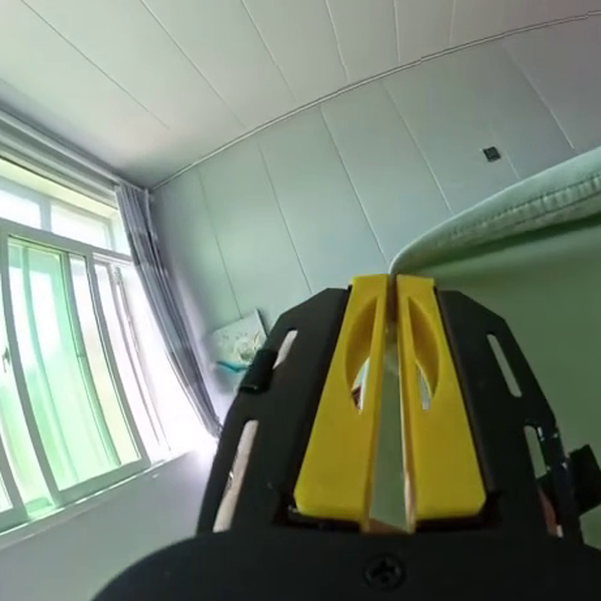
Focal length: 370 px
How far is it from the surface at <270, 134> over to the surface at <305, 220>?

Roughly 0.77m

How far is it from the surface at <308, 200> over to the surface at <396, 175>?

Roughly 0.63m

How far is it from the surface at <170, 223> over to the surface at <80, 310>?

Roughly 1.11m

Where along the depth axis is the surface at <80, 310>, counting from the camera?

Roughly 2.05m

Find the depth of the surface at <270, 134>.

Roughly 2.66m

